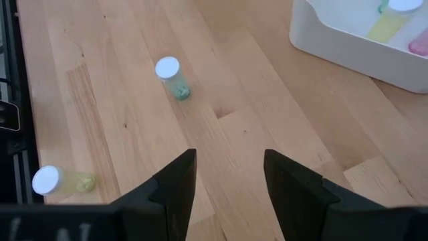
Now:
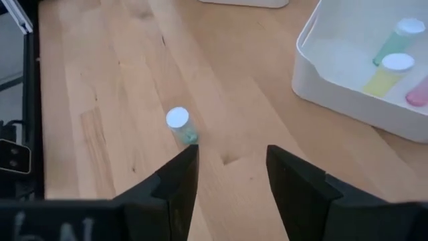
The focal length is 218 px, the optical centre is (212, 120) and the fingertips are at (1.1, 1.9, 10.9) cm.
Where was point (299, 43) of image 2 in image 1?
out of view
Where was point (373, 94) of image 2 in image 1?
[376, 40]
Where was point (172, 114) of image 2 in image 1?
[161, 65]
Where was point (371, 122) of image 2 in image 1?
[370, 74]
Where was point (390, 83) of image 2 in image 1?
[393, 29]
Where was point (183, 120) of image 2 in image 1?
[174, 71]
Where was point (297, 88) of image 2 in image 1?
[294, 38]
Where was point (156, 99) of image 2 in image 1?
[145, 53]
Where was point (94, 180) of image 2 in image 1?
[86, 138]
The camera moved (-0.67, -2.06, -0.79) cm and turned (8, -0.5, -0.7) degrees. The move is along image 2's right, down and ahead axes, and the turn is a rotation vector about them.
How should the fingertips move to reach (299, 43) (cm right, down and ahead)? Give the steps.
Match in image 1: out of view, so can't triangulate
Estimated depth ≈ 24.7 cm
Right of the camera ≈ 9.9 cm
Down from the camera ≈ -8.9 cm
From the fingertips = (right, down, depth) - fingertips = (9.9, -8.9, 24.7) - (1.1, 1.9, 10.9) = (8.8, -10.8, 13.8) cm
Between the fingers? no
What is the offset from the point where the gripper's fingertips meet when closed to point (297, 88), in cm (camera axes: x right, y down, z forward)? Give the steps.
Match in image 1: (294, 38)
Lens distortion: small
Corrected for the turn = (294, 38) rotated by (-8, 0.5, 0.7) degrees = (294, 72)
Disparity in y = 72 - 88 = -16 px
Pixels from centre = 72 - 120 = -48 px
Depth = (focal length * move down - pixels from centre * move ahead) / disparity = (218 * (-2.06) - (-48) * (-0.79)) / (-16) = (-449.08 - 37.92) / (-16) = -487 / (-16) = 30.4 cm
Right of the camera = (x - centre x) * depth / focal length = (297 - 212) * 30.4 / 218 = 11.9 cm
Down from the camera = (y - centre y) * depth / focal length = (88 - 120) * 30.4 / 218 = -4.5 cm
From the fingertips = (right, down, depth) - fingertips = (11.9, -4.5, 30.4) - (1.1, 1.9, 10.9) = (10.8, -6.4, 19.5) cm
Between the fingers? no
